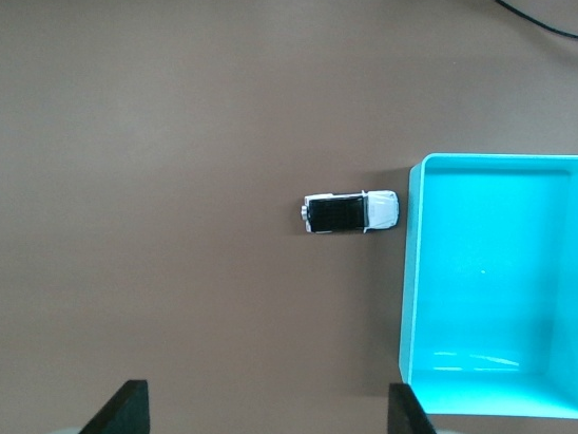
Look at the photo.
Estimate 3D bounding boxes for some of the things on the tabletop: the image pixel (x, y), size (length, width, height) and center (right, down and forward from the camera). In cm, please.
white toy car: [364, 211]; [12.7, 5.2, 4.4]; [8.3, -0.8, 55.4] cm

